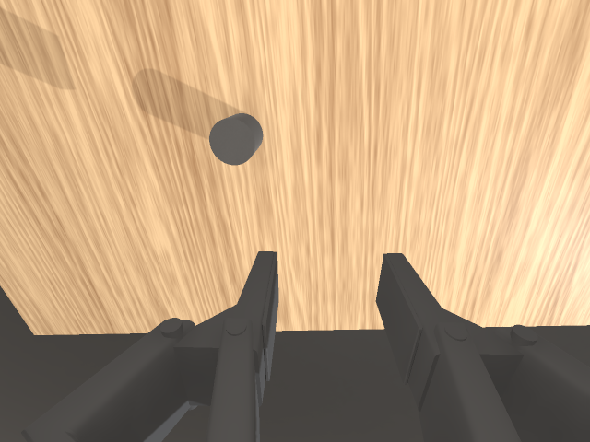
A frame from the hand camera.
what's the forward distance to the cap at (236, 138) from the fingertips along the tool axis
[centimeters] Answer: 6.1
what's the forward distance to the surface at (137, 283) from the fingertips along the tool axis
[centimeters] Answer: 9.0
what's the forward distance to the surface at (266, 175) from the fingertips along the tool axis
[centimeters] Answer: 8.8
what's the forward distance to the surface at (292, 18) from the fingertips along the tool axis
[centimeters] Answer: 8.7
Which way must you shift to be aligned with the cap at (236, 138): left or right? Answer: left
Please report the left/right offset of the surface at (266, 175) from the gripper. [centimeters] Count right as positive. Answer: -3.3
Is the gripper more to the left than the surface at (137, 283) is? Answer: no
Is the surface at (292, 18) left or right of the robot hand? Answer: left
